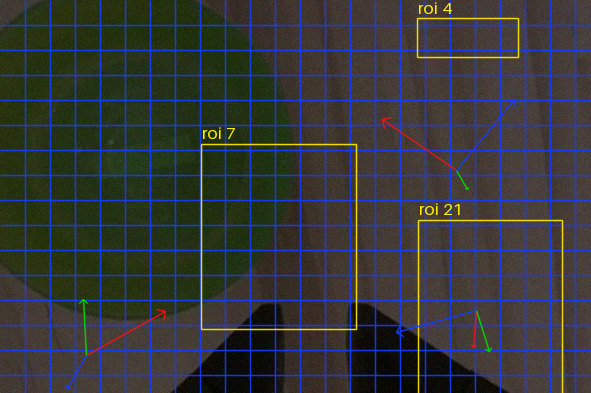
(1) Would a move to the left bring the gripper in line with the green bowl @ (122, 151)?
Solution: Yes
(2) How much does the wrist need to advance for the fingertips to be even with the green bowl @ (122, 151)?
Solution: 13.6 cm
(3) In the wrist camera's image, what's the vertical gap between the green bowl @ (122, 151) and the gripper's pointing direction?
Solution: Up: 0.5 cm
